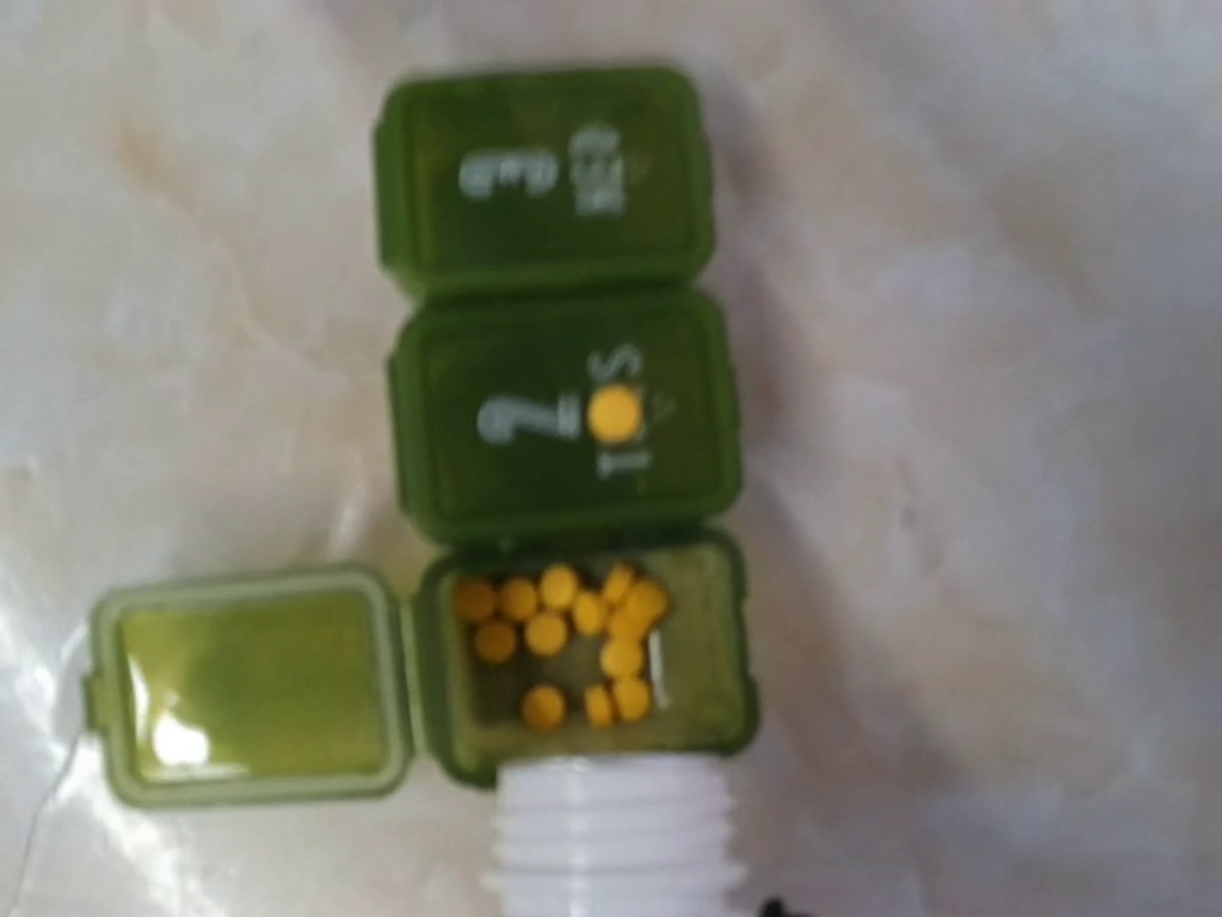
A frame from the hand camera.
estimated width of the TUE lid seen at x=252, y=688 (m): 0.027
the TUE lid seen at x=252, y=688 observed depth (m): 0.116
